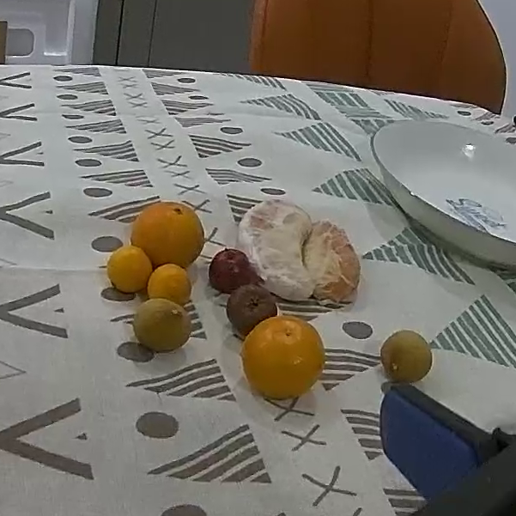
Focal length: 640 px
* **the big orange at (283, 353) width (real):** 37 millimetres
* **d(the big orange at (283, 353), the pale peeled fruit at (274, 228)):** 122 millimetres
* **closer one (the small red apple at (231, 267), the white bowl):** The small red apple
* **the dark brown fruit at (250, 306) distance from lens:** 318 millimetres
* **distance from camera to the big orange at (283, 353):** 276 millimetres
